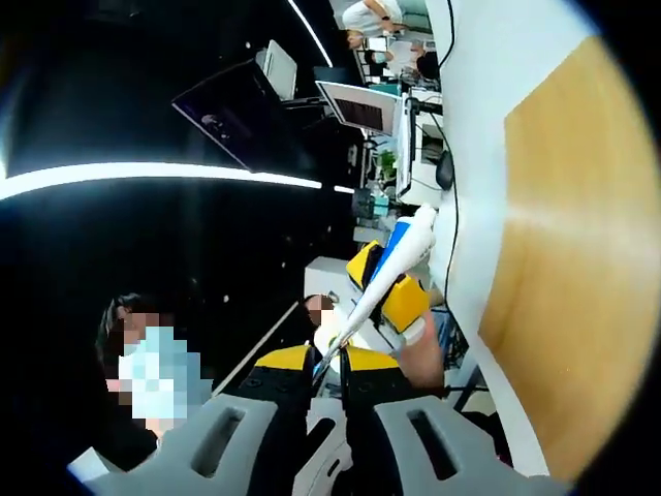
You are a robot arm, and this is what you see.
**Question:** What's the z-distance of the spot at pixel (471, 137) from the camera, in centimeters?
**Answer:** about 28.4 centimeters

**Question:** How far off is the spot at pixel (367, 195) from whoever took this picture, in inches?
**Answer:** about 164.4 inches

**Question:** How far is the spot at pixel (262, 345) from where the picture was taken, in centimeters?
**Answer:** about 373.1 centimeters

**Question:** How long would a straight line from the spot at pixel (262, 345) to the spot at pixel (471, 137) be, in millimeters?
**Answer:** about 4272 millimeters

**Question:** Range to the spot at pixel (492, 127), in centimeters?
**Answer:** about 20.1 centimeters

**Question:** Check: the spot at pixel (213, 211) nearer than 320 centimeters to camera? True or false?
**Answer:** true

